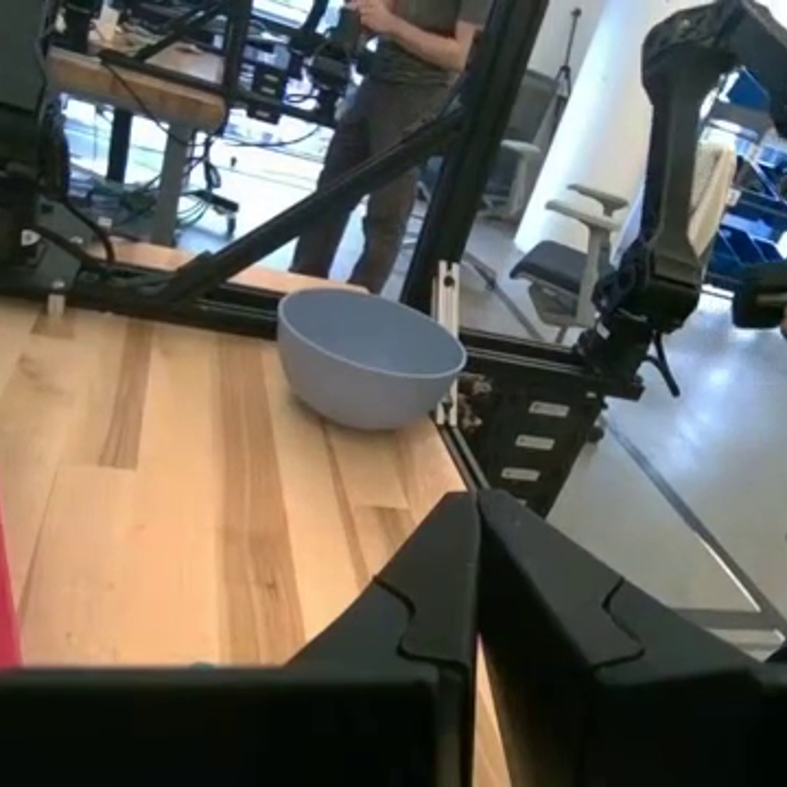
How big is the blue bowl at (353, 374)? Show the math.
Real size ≈ 13.1 cm
Edges: (278, 340), (452, 384)
Size in the image = √((452 - 278)² + (384 - 340)²) = 179 px
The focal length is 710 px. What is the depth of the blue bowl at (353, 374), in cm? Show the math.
Distance = focal length × real size / size in the image = 710 × 13.1 / 179 = 52.0 cm
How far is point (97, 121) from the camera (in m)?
3.024
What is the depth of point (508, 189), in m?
3.826
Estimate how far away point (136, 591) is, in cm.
35.3
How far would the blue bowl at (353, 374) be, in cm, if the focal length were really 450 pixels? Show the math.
Distance = focal length × real size / size in the image = 450 × 13.1 / 179 = 32.9 cm
